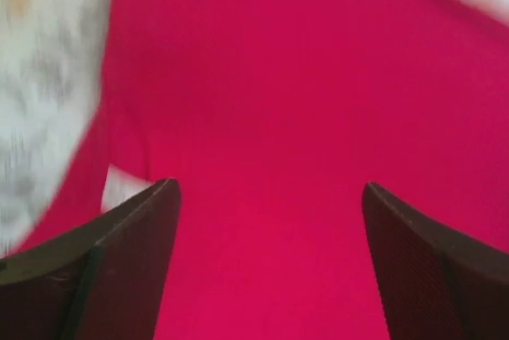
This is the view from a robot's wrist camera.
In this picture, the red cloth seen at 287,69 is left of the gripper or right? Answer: right
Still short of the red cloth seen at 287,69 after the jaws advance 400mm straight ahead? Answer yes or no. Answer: no
